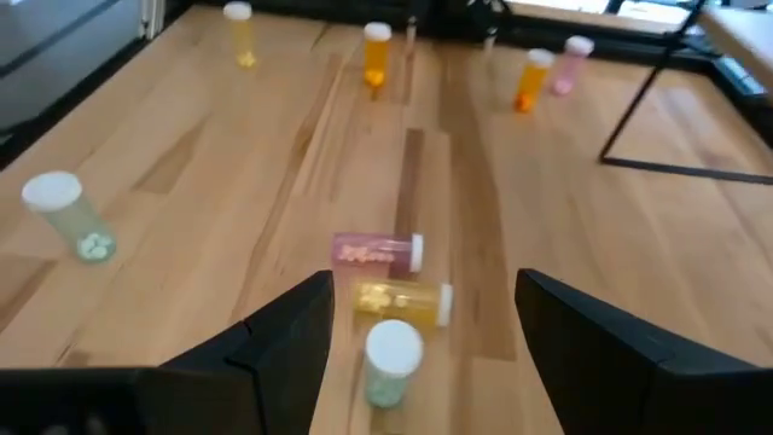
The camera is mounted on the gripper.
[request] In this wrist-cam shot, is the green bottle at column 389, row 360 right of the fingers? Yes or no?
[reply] No.
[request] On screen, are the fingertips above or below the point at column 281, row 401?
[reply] Above.
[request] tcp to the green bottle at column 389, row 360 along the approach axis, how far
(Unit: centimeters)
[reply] ~4.6 cm.
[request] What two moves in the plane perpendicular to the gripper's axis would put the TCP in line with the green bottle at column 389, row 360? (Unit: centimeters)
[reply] Left by 1.3 cm, then down by 6.6 cm.
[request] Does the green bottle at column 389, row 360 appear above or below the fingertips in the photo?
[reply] Below.
